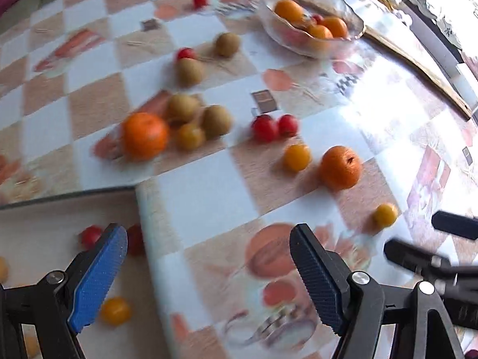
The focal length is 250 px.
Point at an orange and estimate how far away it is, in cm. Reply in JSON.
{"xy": [145, 132], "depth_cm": 18.3}
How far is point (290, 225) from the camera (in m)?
0.18
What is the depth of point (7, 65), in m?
0.27
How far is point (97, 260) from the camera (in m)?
0.08
